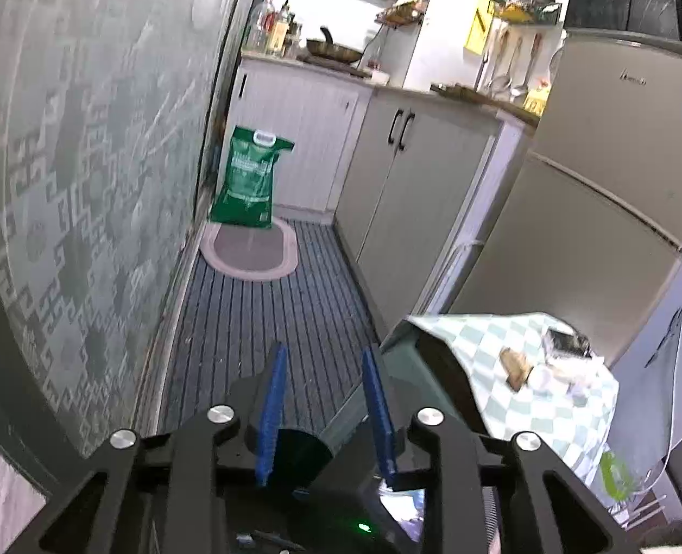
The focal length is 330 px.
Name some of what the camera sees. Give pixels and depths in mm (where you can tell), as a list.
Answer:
- fridge (614, 180)
- green sack (248, 180): 1301 mm
- frosted patterned glass door (99, 169)
- checked cloth (519, 344): 391 mm
- oval mat (251, 253): 1226 mm

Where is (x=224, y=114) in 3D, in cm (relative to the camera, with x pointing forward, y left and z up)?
(131.1, 51.9, 73.3)

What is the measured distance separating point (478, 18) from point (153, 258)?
1.654m

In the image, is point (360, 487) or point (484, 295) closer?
point (360, 487)

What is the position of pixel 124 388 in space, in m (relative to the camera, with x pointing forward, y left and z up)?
(0.399, 0.318, -0.169)

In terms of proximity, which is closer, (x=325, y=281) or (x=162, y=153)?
(x=162, y=153)

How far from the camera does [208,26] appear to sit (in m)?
0.493

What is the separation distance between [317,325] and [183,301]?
15.92 inches

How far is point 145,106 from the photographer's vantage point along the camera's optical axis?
0.319 metres

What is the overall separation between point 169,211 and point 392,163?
0.735 metres

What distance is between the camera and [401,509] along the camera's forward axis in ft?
0.411

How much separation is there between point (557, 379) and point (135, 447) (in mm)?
440

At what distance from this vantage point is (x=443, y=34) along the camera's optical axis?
1.173m

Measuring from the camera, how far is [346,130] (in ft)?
4.510

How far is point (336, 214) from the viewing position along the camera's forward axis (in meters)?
1.586

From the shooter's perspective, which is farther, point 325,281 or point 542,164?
point 325,281

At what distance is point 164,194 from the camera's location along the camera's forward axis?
0.542 meters

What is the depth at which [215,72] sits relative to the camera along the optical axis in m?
0.764
